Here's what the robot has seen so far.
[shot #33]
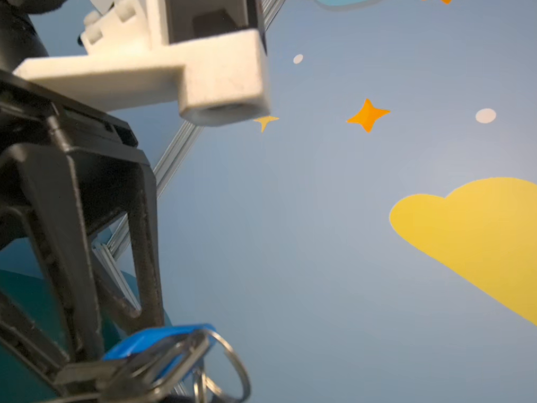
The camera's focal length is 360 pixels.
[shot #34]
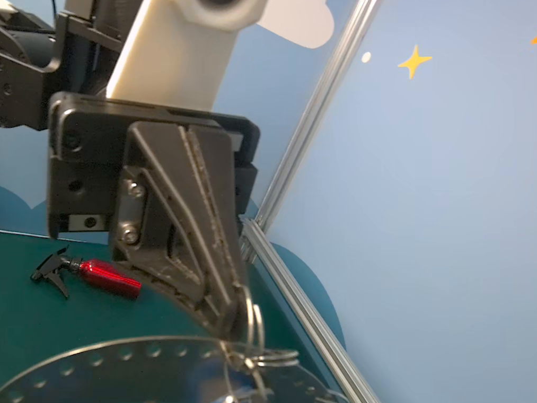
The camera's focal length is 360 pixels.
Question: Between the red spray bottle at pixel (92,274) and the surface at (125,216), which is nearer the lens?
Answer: Looks like the surface at (125,216).

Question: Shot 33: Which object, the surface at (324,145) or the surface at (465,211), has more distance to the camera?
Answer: The surface at (324,145), it's more distant.

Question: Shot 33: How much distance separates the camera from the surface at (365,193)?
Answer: Roughly 23.6 in from the viewpoint.

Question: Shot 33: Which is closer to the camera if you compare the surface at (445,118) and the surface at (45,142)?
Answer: The closer one is the surface at (45,142).

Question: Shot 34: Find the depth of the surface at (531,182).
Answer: I'd estimate 21.3 in.

